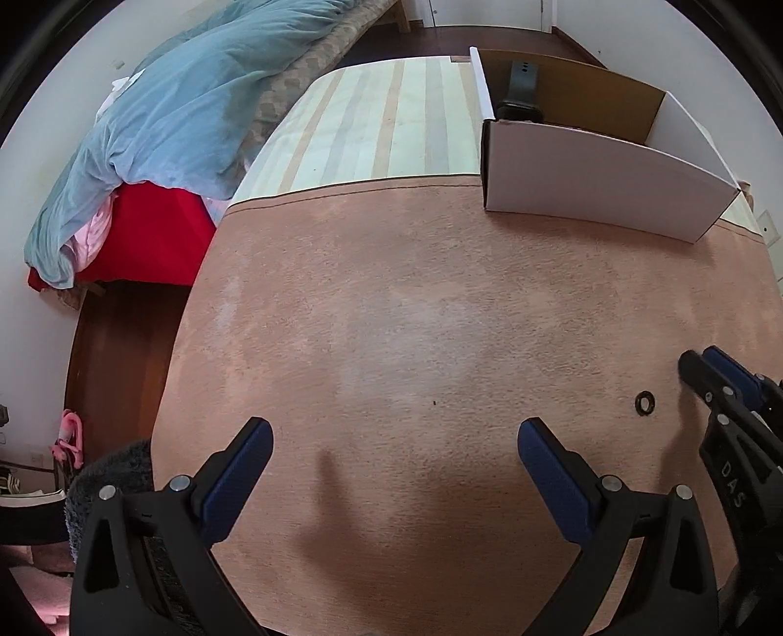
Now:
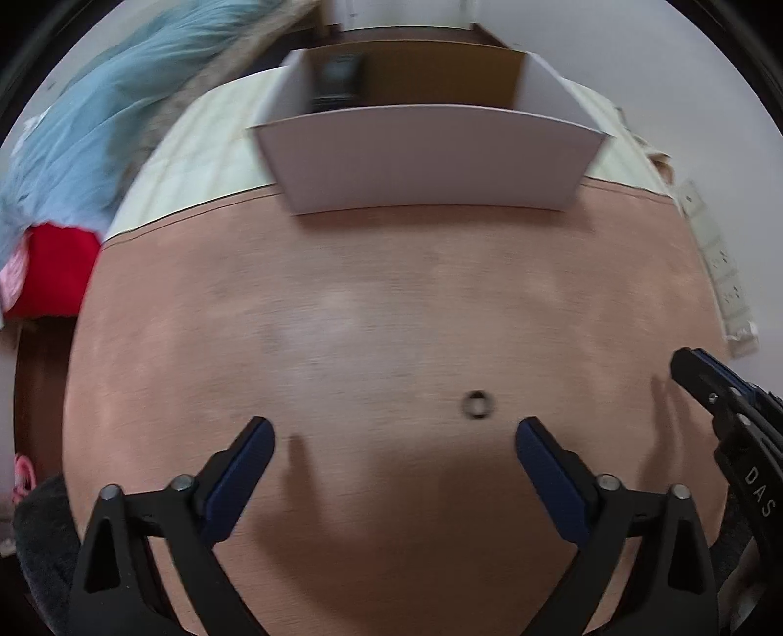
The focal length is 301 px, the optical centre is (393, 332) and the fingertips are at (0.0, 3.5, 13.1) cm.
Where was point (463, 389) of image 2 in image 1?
[635, 389]
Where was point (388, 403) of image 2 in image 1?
[582, 397]
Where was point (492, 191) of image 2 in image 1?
[651, 221]
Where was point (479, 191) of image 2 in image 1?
[643, 219]
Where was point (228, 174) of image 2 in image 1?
[394, 156]
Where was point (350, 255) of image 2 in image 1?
[547, 259]
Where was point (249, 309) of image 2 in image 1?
[448, 296]
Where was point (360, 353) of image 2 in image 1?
[562, 351]
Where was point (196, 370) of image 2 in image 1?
[383, 353]
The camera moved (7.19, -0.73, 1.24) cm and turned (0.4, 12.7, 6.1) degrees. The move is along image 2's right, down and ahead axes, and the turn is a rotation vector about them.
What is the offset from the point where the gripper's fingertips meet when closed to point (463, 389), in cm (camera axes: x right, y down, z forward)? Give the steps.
Same point in image 1: (635, 389)
Lens distortion: too large to triangulate
Depth: about 13.7 cm
Right of the camera: about 3.3 cm
Down from the camera: about 2.7 cm
From the fingertips = (right, down, depth) - fingertips = (3.3, 2.7, 13.7) - (0.0, 3.5, 13.1) = (3.3, -0.8, 0.6) cm
Between the fingers? maybe
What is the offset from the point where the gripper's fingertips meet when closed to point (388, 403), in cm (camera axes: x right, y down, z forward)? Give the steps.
Same point in image 1: (582, 397)
Lens distortion: too large to triangulate
Depth: about 13.6 cm
Right of the camera = (x - centre x) * depth / focal length = (388 - 393) * 13.6 / 301 = -0.2 cm
Down from the camera = (y - centre y) * depth / focal length = (403 - 332) * 13.6 / 301 = 3.2 cm
From the fingertips = (right, down, depth) - fingertips = (-0.2, 3.2, 13.6) - (0.0, 3.5, 13.1) = (-0.2, -0.3, 0.5) cm
Between the fingers? maybe
